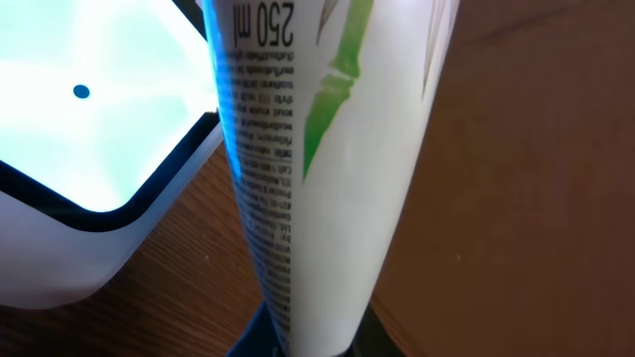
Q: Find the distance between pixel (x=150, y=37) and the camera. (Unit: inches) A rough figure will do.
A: Approximately 4 inches.
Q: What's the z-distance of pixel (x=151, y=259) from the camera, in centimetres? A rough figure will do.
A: It's roughly 18 centimetres from the lens.
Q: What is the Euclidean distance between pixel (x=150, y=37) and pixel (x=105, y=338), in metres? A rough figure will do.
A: About 0.14 metres apart.
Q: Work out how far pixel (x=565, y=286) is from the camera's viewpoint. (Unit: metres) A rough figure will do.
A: It's about 0.28 metres away.
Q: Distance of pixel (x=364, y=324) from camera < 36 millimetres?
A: No.
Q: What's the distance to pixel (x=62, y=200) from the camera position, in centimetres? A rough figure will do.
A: Close to 10 centimetres.
